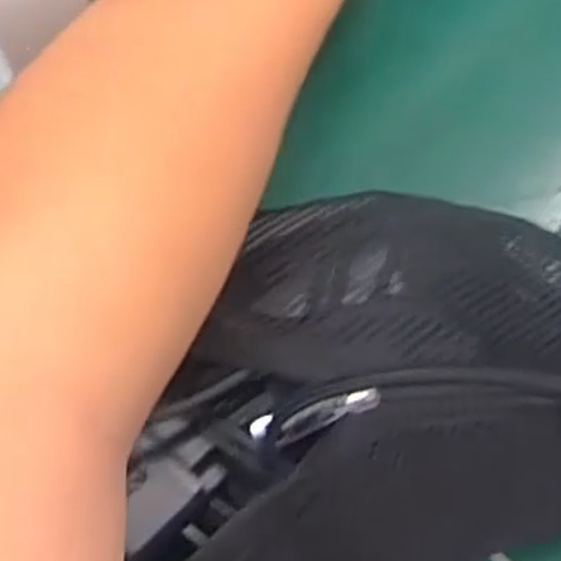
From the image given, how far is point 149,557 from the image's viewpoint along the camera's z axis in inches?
11.10

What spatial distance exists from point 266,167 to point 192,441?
0.097 meters

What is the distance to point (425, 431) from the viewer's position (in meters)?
0.298

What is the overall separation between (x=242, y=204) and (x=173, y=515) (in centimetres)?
10.5

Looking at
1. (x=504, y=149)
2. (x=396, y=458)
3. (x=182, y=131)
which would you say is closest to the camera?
(x=182, y=131)

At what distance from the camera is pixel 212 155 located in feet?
0.819

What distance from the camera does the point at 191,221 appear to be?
0.243 meters

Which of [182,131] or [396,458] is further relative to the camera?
[396,458]

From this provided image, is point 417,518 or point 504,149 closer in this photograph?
point 417,518

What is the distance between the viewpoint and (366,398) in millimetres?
290

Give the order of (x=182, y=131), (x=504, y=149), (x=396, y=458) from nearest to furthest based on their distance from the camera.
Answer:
1. (x=182, y=131)
2. (x=396, y=458)
3. (x=504, y=149)

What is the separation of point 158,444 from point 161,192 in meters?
0.102

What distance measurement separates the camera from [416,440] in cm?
29.8

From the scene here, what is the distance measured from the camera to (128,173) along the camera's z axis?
0.697ft

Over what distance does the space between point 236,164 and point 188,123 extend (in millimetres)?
31

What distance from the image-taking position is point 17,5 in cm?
28.9

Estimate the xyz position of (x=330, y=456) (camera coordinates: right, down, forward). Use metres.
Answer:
(0.017, 0.059, 0.287)

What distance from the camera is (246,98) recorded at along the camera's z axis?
27.0 centimetres

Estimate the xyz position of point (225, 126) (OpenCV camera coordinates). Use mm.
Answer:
(-16, -45, 256)

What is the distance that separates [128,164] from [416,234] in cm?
15.8

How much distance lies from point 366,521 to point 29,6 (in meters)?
0.208

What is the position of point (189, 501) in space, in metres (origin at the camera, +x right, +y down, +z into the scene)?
(-0.031, 0.075, 0.291)
